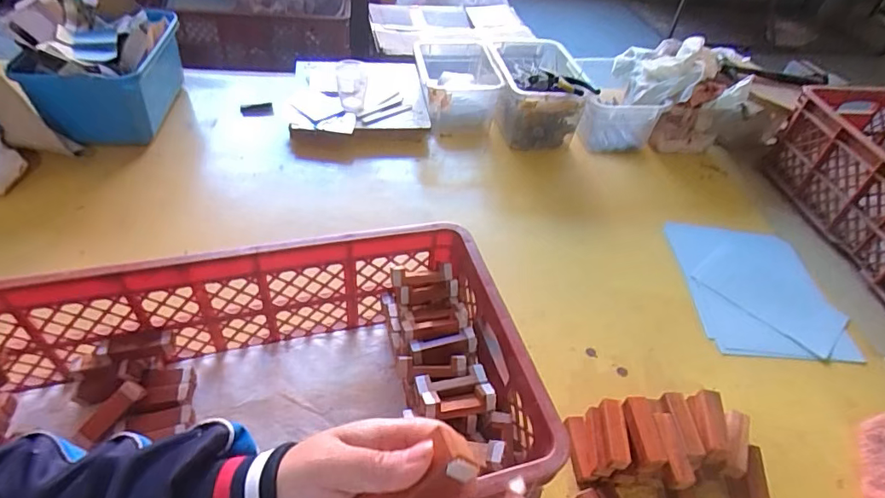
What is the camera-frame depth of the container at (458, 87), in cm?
114.3
